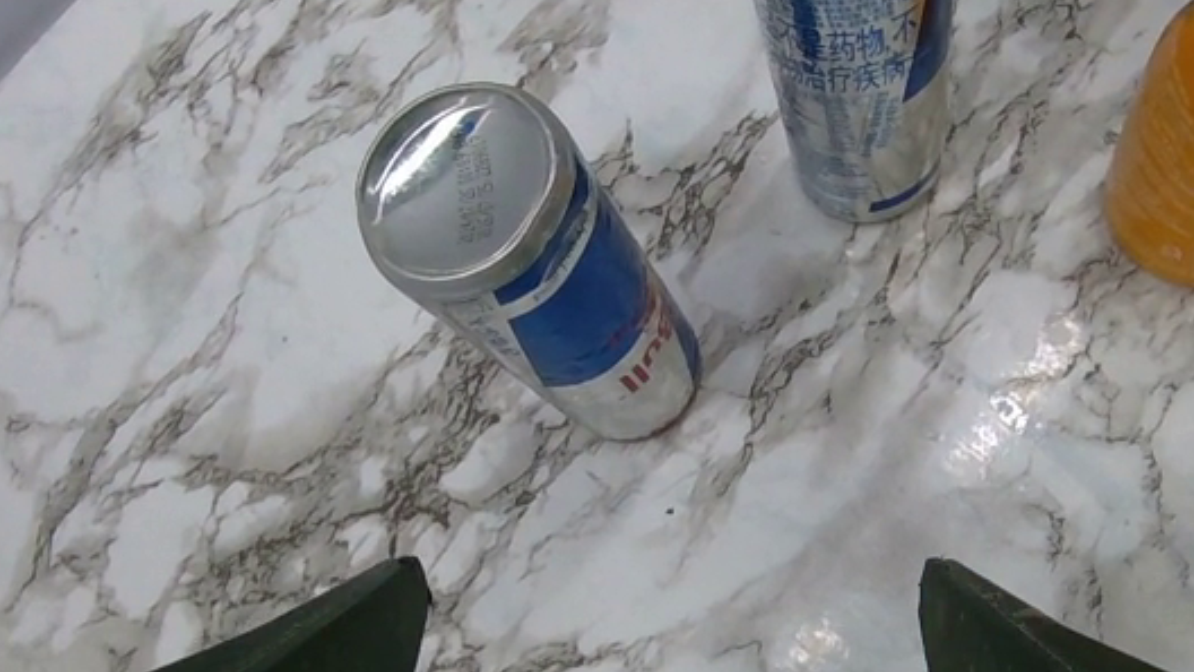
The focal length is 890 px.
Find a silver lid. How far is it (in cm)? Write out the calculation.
Location: (466, 177)
Edges: (398, 287), (526, 95)
Size in pixels = √((526 − 398)² + (287 − 95)²) = 231 px
Physical size ≈ 5.0 cm
Distance = focal length × physical size / size in pixels = 890 × 5.0 / 231 = 19.3 cm
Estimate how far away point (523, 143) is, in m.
0.188
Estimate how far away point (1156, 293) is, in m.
0.285
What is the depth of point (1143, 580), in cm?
26.8
